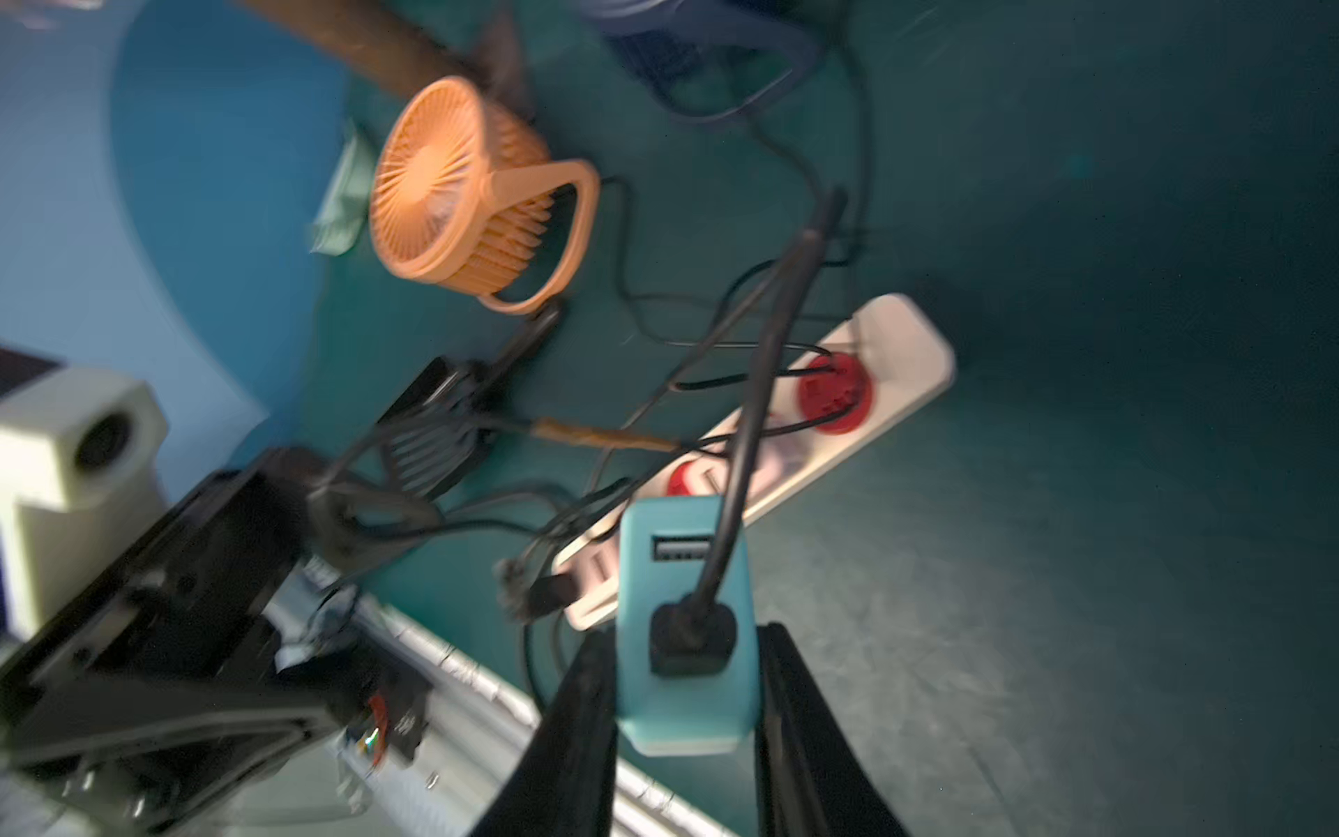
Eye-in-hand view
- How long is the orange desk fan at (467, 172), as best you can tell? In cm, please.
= 17.7
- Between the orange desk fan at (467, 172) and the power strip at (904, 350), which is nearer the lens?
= power strip
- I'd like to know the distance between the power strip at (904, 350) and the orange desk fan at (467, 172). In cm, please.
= 28.2
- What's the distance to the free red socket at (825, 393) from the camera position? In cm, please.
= 22.6
